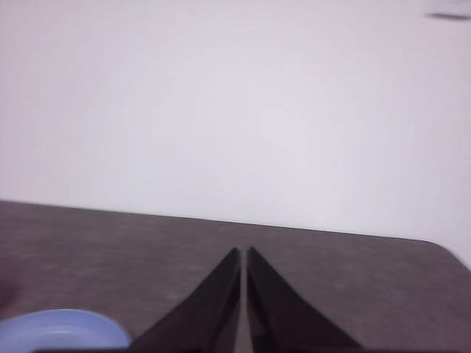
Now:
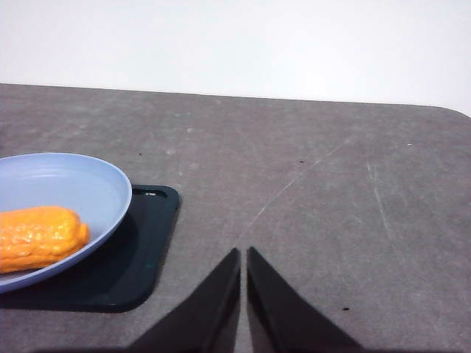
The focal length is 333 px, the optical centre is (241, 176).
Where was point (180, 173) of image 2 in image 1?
hidden
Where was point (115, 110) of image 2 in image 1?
[127, 240]
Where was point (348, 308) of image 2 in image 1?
out of view
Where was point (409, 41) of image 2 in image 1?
[396, 184]
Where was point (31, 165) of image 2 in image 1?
[47, 320]
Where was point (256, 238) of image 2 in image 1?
out of view
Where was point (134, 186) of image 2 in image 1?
hidden
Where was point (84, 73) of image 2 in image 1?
[104, 198]
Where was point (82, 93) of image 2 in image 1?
[100, 217]
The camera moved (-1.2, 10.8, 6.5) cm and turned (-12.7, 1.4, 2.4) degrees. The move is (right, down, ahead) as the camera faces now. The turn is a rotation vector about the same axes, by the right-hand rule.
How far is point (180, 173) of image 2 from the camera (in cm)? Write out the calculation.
Match in image 1: hidden, so can't triangulate
Estimated depth ≈ 42.8 cm
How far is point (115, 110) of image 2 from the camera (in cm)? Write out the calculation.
Match in image 1: (127, 240)
Lens distortion: small
With the camera's turn undone = (127, 240) rotated by (12.7, -1.4, -2.4) degrees = (121, 170)
Disparity in y = 170 − 110 = 60 px
Pixels from centre = 170 − 176 = -6 px
Depth = (focal length × move down − pixels from centre × move ahead) / disparity = (333 × 10.8 − (-6) × 6.5) / 60 = (3596.4 − (-39)) / 60 = 3635.4 / 60 = 60.6 cm
